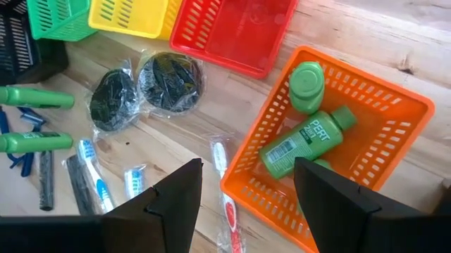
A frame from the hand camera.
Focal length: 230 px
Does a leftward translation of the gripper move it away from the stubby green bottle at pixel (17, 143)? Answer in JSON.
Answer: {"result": false}
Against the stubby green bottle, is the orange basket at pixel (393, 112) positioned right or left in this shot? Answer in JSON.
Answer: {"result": "right"}
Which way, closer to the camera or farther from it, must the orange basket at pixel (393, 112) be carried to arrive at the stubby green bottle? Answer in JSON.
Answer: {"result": "farther"}
